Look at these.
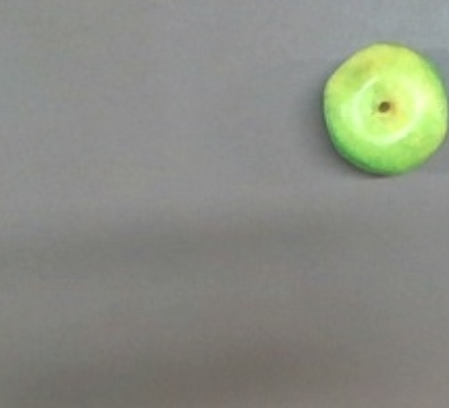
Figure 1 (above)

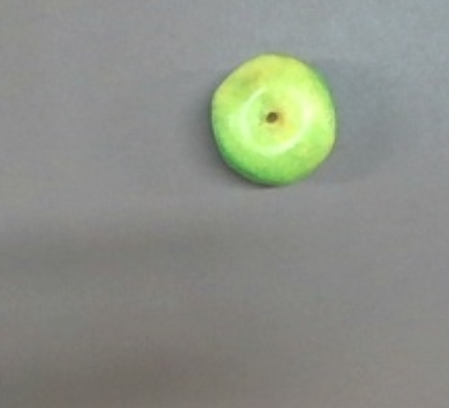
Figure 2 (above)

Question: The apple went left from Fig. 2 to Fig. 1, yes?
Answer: no

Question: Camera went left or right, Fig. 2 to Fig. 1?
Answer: left

